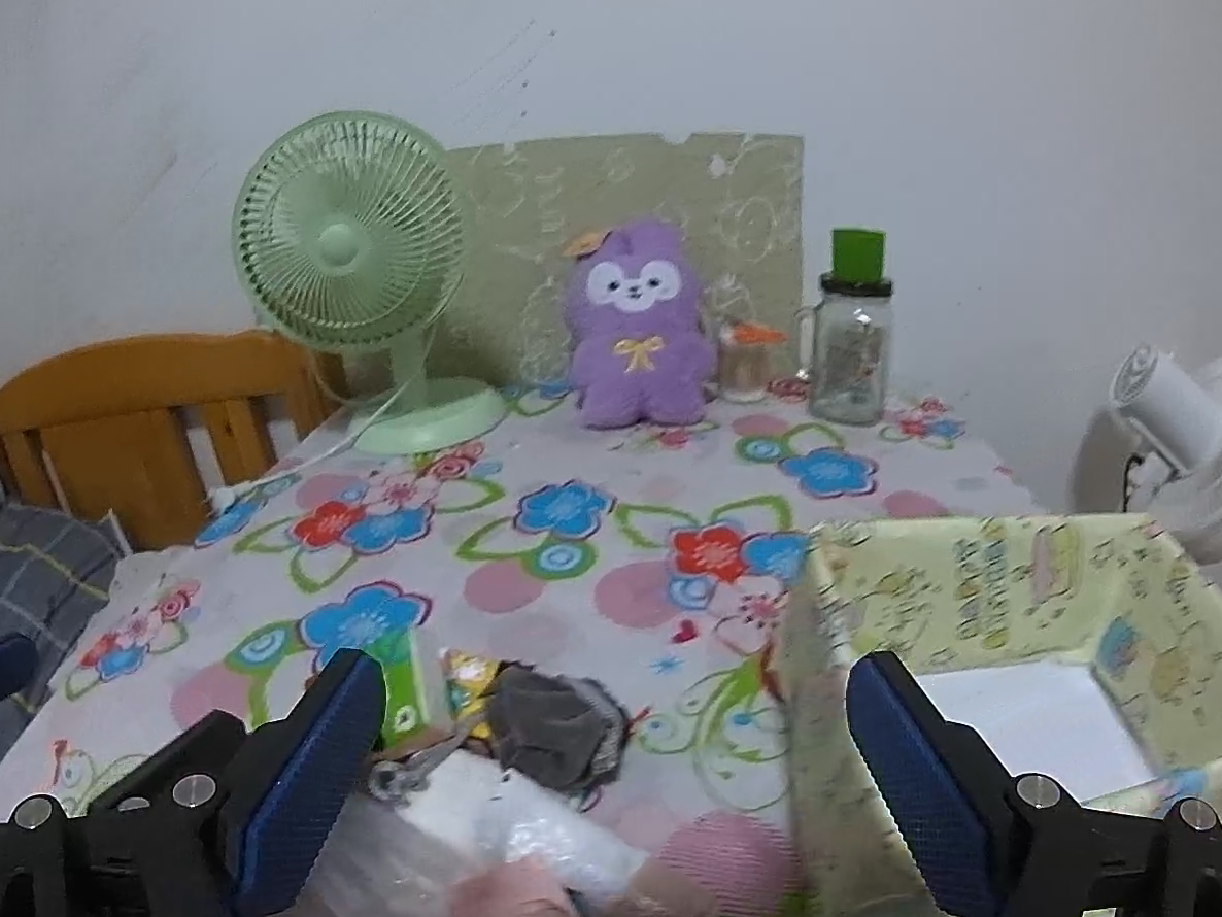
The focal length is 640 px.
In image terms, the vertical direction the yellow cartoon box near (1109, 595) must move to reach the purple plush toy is up.
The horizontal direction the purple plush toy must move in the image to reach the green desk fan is left.
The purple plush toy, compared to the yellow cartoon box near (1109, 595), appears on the left side in the image.
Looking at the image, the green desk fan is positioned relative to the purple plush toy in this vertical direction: up.
